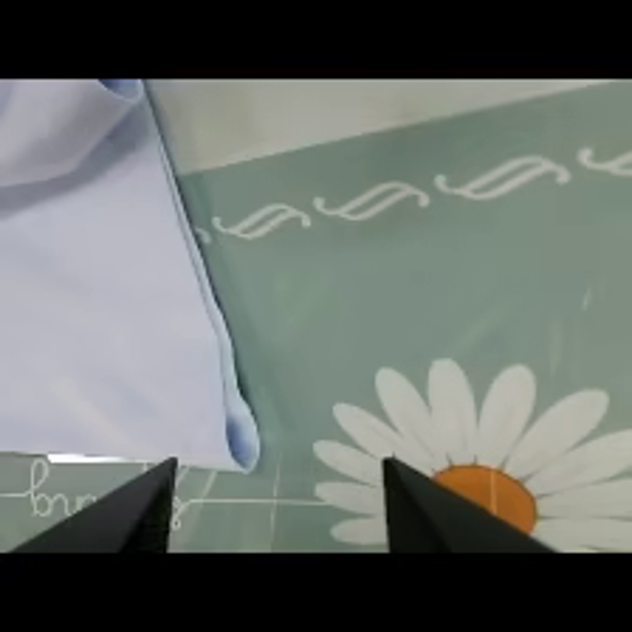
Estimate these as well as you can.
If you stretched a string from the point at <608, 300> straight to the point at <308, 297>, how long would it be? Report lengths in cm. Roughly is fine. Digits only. 9
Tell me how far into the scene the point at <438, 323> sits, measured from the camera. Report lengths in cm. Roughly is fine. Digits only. 20
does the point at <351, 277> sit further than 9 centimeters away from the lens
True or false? true
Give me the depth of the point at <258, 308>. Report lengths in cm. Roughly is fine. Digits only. 22
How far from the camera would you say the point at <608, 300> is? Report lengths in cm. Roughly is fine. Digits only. 17
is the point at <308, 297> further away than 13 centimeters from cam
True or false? true
